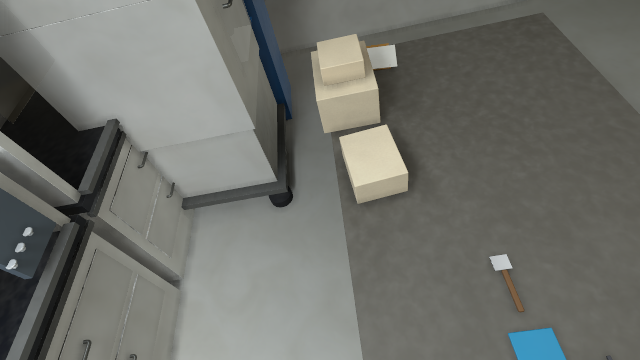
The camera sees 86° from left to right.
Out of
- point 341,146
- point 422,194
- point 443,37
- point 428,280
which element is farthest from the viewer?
point 443,37

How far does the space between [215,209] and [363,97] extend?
1.492 m

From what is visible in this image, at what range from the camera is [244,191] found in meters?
2.291

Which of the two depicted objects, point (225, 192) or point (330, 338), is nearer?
point (330, 338)

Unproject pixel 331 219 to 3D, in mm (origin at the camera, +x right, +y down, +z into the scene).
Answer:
(75, 257, 2252)

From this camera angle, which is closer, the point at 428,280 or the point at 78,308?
the point at 428,280

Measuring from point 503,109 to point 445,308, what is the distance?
0.910 m

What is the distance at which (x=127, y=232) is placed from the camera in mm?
1750

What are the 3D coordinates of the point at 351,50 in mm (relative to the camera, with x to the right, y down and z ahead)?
(132, -542, 1451)

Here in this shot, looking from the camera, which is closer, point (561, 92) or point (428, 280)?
point (428, 280)

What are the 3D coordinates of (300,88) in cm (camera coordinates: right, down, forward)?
(-17.5, -82.1, 311.3)

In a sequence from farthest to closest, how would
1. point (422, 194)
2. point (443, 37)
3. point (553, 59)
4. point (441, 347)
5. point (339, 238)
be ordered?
point (339, 238) > point (443, 37) > point (553, 59) > point (422, 194) > point (441, 347)

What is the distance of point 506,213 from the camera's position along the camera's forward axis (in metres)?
1.208

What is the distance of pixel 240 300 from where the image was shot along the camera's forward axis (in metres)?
2.041

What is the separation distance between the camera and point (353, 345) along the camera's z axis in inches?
70.29

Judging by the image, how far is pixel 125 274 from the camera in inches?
65.82

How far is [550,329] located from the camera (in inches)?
38.30

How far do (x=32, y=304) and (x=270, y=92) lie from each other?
1.865 metres

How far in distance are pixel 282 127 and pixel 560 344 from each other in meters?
2.067

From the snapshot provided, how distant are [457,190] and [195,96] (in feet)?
4.152

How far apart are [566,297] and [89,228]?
5.820 feet

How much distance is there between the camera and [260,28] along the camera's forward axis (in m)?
2.253

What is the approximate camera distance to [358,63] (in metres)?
1.410
